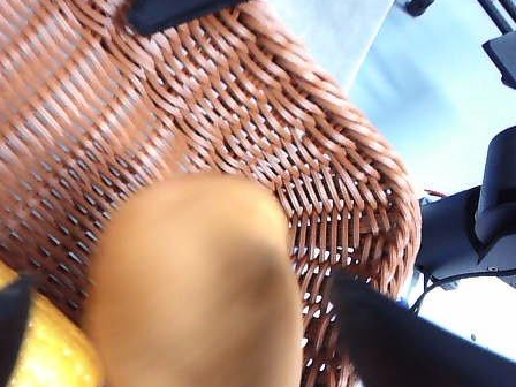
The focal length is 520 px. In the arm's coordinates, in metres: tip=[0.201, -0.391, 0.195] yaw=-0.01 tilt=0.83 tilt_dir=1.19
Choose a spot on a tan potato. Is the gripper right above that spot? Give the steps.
Tan potato: pixel (198, 319)
Spot straight below the gripper: (127, 317)
Offset right in the image ≈ 0.020 m
Offset up in the image ≈ -0.002 m
Image right, in the arm's axes = (cos(yaw), sin(yaw)) = (cos(-0.01), sin(-0.01)) = (1.000, -0.010)
Image up, in the arm's axes = (-sin(yaw), cos(yaw)) = (0.010, 1.000)
Move = offset right × image right + offset up × image up = 0.020 × (1.000, -0.010) + (-0.002) × (0.010, 1.000) = (0.020, -0.002) m
Target = tip + move = (0.201, -0.391) + (0.020, -0.002) = (0.221, -0.393) m
Length of the move = √(0.020² + (-0.002)²) = 0.02010 m
Lined up (within 0.02 m)? 0.02010 ≥ 0.02, so no
